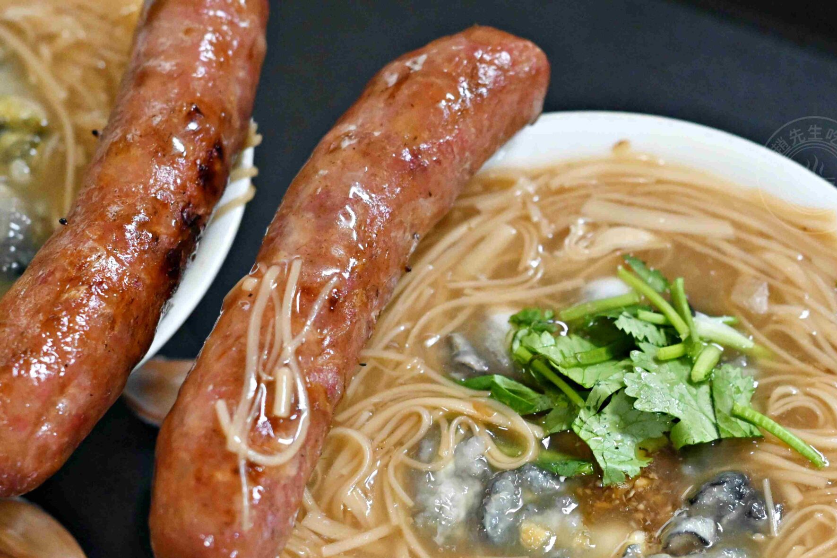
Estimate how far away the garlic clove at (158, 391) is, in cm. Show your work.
Endpoints: (188, 359), (153, 425)
Real size ≈ 1.7 cm
Apparent size = √((188 − 153)² + (425 − 359)²) = 75 px
Focal length ≈ 2520 px
Distance from the camera = focal length × real size / apparent size = 2520 × 1.7 / 75 = 57.1 cm
